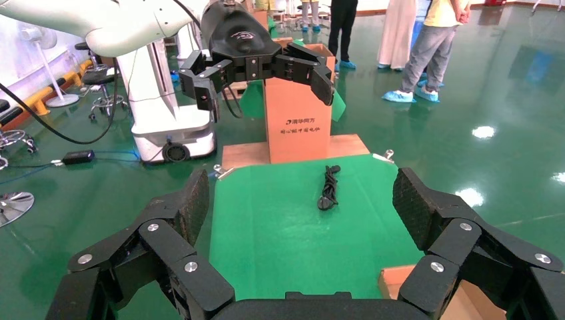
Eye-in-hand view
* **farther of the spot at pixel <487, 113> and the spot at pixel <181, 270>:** the spot at pixel <487, 113>
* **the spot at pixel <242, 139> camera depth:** 2.05 metres
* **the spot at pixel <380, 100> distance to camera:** 2.55 metres
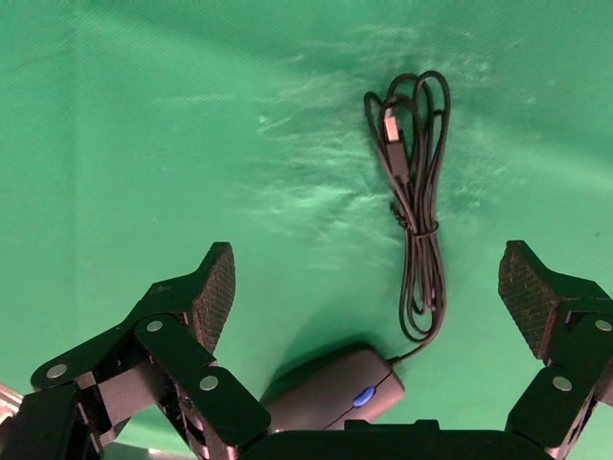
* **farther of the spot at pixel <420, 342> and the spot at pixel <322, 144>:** the spot at pixel <420, 342>
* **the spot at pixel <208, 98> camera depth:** 0.22 metres
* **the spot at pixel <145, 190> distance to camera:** 0.24 metres
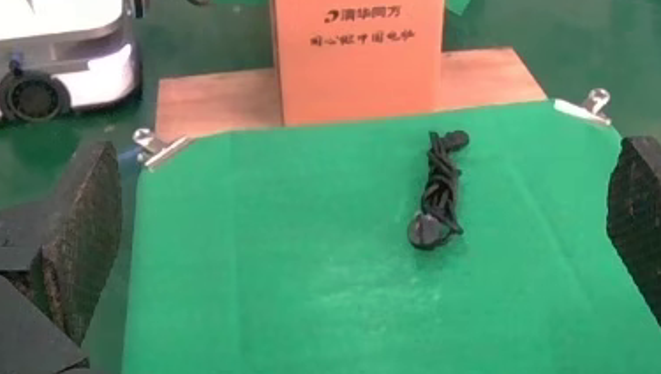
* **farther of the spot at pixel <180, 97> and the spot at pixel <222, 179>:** the spot at pixel <180, 97>
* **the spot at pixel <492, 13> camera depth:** 2.24 metres
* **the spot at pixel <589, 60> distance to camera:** 2.00 metres
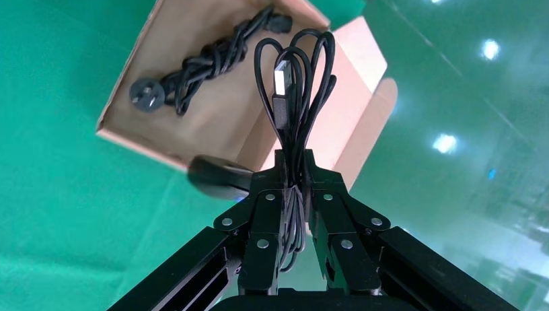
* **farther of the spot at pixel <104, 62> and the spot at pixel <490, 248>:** the spot at pixel <490, 248>
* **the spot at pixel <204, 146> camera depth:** 0.40 metres
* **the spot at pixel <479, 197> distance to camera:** 0.82 metres
